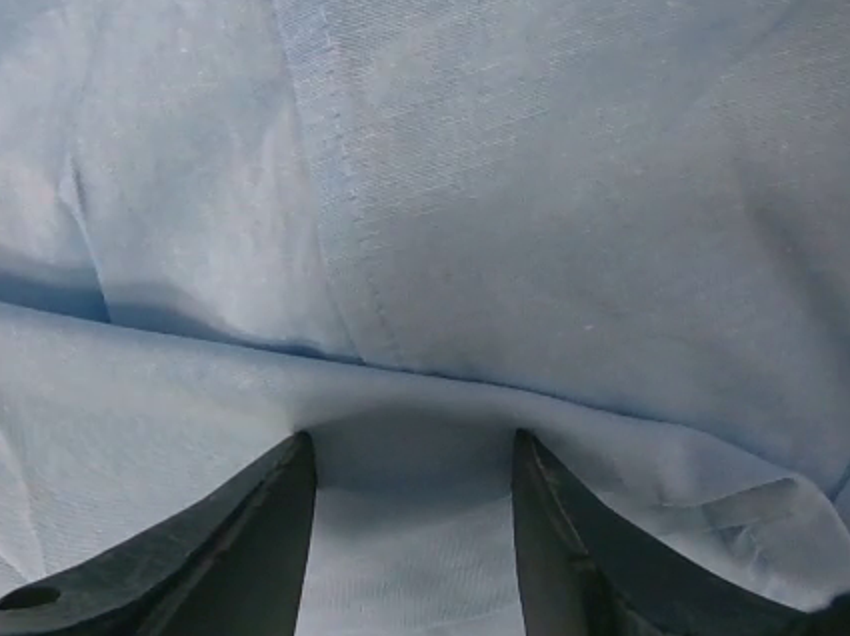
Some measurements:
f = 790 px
tcp to the cloth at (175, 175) along the approach axis, how far
Spell it out.
=> twenty-seven millimetres
How far is the cloth laterally from where the fingertips are? Spell it out.
=> left by thirty-nine millimetres
